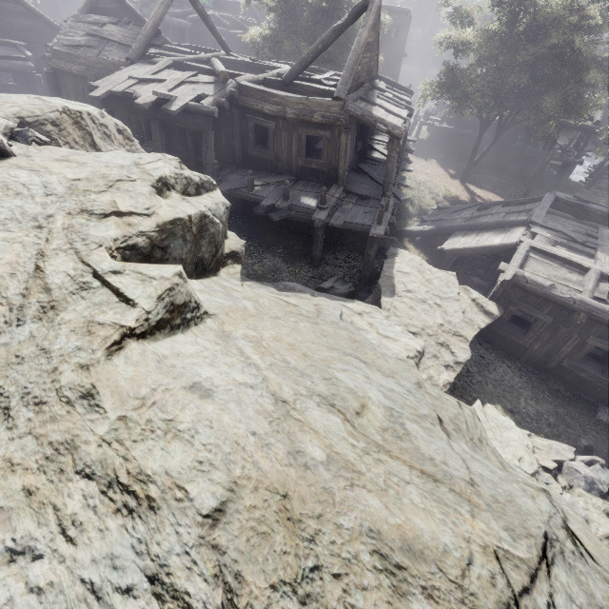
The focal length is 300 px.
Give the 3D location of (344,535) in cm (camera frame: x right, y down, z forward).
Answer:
(20, 113, 149)

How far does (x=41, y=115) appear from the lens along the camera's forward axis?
19.1ft

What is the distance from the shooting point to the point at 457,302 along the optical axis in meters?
10.0

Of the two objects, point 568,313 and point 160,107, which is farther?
point 160,107

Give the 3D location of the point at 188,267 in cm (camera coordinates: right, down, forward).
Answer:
(-162, -51, 427)

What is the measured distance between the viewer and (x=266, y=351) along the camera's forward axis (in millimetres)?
2828

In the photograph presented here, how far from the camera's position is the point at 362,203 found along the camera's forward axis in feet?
42.1

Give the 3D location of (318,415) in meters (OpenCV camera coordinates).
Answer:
(0.10, 0.78, 2.13)

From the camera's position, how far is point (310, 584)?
134cm

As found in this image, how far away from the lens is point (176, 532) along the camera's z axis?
1403 mm

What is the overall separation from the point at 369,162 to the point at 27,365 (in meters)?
17.0

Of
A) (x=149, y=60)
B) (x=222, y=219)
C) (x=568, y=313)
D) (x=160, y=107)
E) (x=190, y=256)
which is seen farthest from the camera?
(x=149, y=60)

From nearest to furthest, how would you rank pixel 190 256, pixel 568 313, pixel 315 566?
pixel 315 566, pixel 190 256, pixel 568 313

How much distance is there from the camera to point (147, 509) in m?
1.47

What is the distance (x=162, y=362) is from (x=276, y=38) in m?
31.3

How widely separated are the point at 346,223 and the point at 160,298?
987 cm

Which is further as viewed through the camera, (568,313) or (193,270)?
(568,313)

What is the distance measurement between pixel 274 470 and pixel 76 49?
1992 cm

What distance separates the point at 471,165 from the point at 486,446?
86.0 ft

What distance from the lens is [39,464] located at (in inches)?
63.4

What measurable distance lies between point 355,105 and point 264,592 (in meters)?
13.4

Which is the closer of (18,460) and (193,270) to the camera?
(18,460)

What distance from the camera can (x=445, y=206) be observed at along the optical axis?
19375mm
